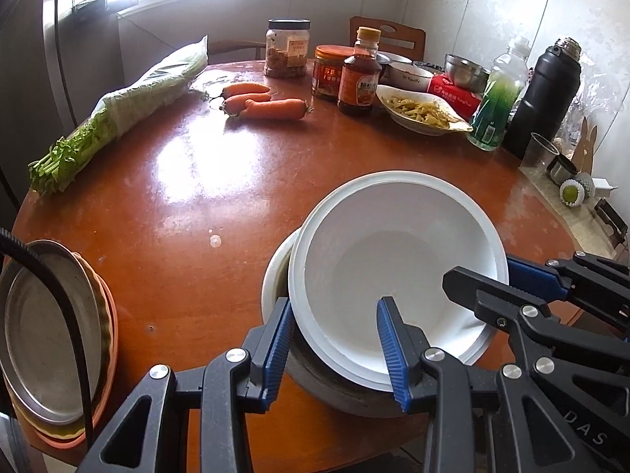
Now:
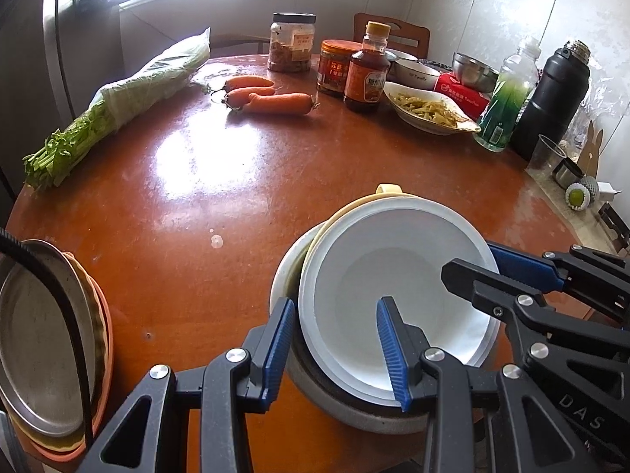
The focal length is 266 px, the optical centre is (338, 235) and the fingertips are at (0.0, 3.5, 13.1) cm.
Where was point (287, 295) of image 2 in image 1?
[280, 291]
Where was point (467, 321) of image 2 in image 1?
[463, 314]
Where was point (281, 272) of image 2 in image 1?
[272, 266]
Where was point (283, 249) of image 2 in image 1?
[276, 247]
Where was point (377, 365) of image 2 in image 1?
[374, 350]
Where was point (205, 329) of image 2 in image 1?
[203, 322]
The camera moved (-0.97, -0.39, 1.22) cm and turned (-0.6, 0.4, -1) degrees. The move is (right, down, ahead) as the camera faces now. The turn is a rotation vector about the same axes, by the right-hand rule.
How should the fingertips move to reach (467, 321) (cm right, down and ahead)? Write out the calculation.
Same point in image 1: (463, 314)
Lens distortion: too large to triangulate
Depth by eye ≈ 13.7 cm
Right of the camera ≈ 7.6 cm
Down from the camera ≈ 5.0 cm
From the fingertips = (right, down, depth) − fingertips = (7.6, 5.0, 13.7) − (0.0, 3.5, 13.1) = (7.6, 1.5, 0.6) cm
Would the fingertips close on that exact spot? no
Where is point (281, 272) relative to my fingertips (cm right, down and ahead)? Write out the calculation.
Same point in image 1: (272, 266)
Lens distortion: too large to triangulate
Depth by eye ≈ 14.2 cm
Right of the camera = (x − centre x) × depth ÷ focal length = (281 − 338) × 14.2 ÷ 266 = -3.0 cm
Down from the camera = (y − centre y) × depth ÷ focal length = (272 − 235) × 14.2 ÷ 266 = 2.0 cm
From the fingertips = (right, down, depth) − fingertips = (-3.0, 2.0, 14.2) − (0.0, 3.5, 13.1) = (-3.0, -1.5, 1.1) cm
Would the fingertips close on that exact spot? no
